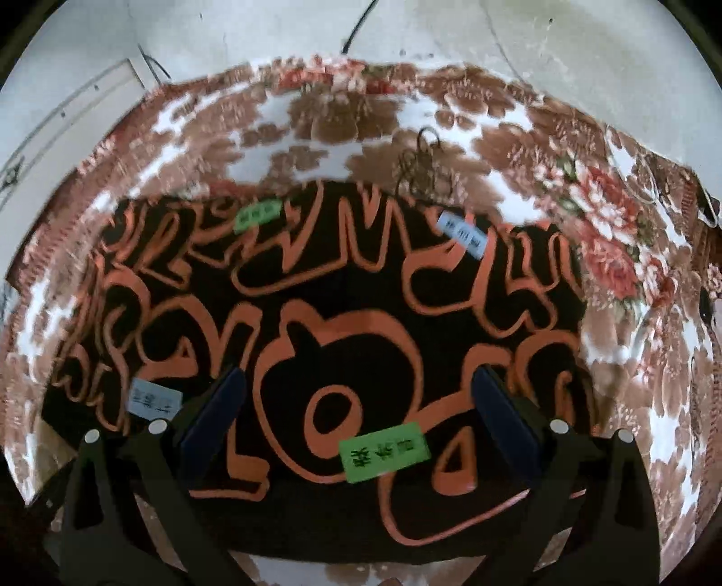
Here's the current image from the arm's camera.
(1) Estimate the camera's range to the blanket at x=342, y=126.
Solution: Approximately 40.0 cm
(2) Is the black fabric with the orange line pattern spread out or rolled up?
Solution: The black fabric is spread out.
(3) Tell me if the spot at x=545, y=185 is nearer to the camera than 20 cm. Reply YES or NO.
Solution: NO
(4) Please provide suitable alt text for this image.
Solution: Dark gripper jaws are positioned over a black and orange patterned fabric bearing green and blue labels on a floral cover.
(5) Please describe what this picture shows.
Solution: A black fabric with bold orange line designs lies on a brown, white and red floral cover, with small green and blue labels placed on it and dark gripper jaws visible in the foreground.
